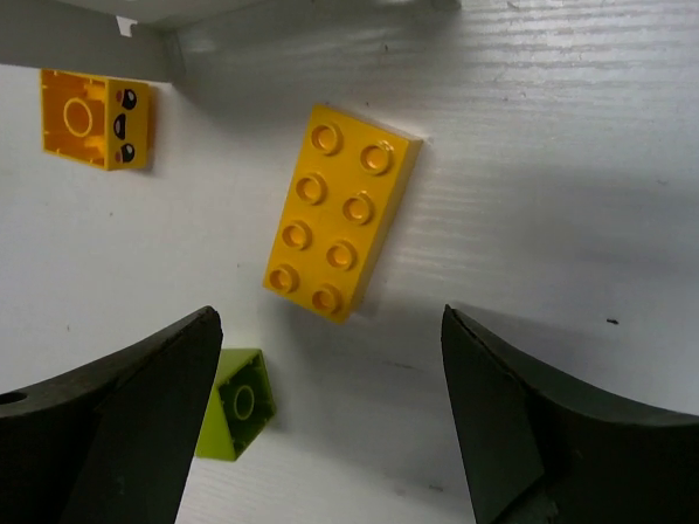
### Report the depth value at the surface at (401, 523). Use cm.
19 centimetres

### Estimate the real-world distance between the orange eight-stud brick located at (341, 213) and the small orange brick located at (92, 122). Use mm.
98 millimetres

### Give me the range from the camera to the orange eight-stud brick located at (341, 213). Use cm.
14 centimetres

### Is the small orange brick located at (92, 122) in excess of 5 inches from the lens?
yep

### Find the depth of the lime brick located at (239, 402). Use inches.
7 inches

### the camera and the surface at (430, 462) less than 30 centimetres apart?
yep

